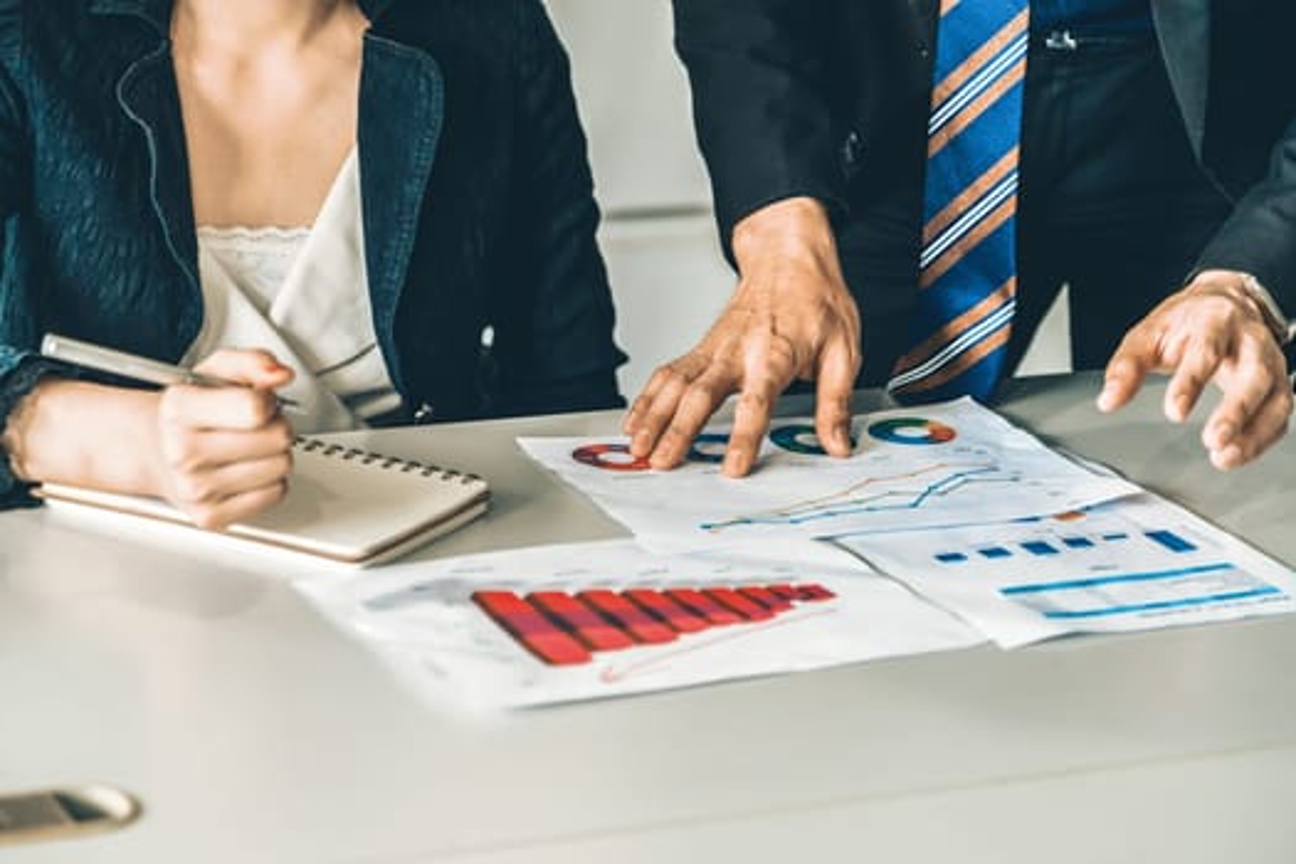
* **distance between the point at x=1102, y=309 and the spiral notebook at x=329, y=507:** 0.74 m
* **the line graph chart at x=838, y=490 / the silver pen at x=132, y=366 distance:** 0.35 m
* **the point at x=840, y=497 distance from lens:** 1.39 m
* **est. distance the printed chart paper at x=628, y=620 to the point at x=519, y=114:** 0.56 m
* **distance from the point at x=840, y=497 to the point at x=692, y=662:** 0.23 m
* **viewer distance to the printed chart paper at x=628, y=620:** 1.22 m
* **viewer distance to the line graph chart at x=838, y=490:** 1.40 m
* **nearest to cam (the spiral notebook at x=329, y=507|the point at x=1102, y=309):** the spiral notebook at x=329, y=507
